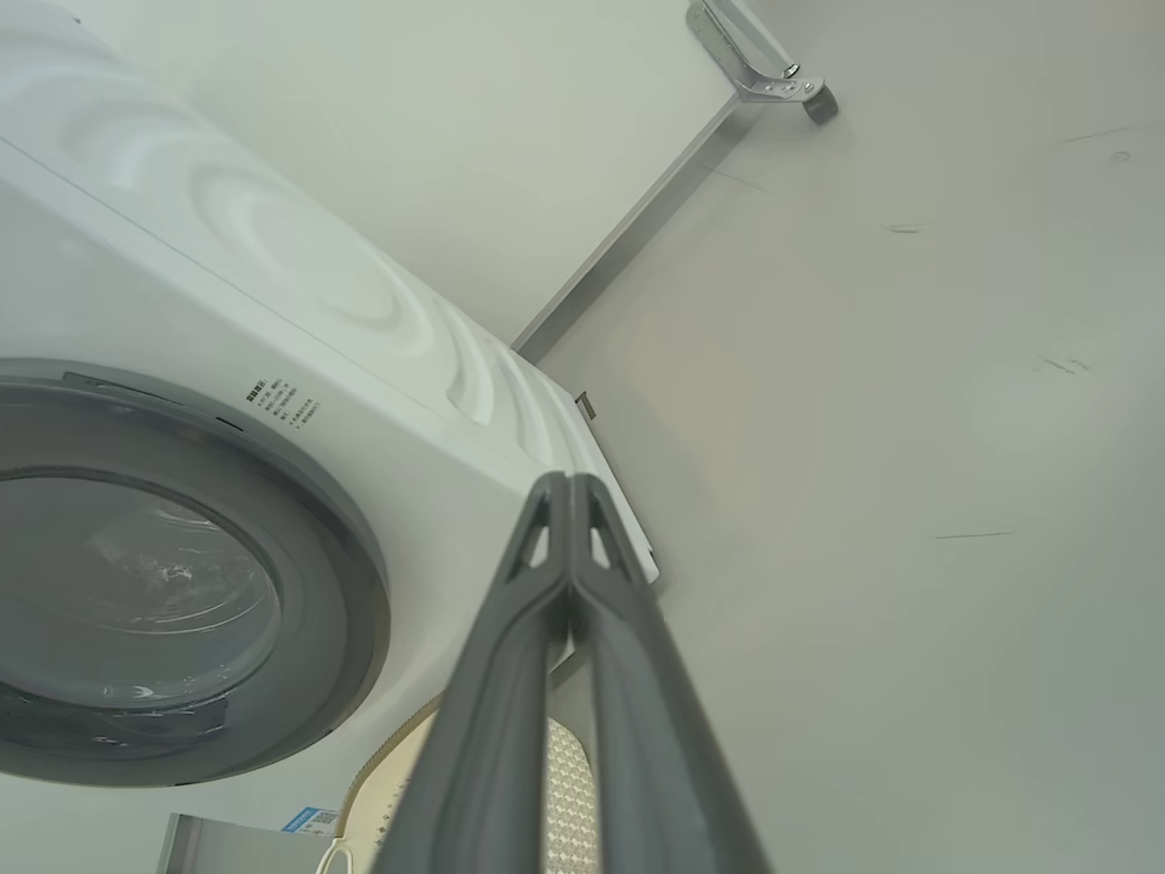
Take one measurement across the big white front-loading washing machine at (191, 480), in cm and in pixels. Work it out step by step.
True size ≈ 74.3 cm
Endpoints: (191, 112), (191, 812)
Size in the image = 812 − 112 = 700 px
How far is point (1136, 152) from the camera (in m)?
0.50
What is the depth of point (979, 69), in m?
0.69
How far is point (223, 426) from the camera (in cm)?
41.4
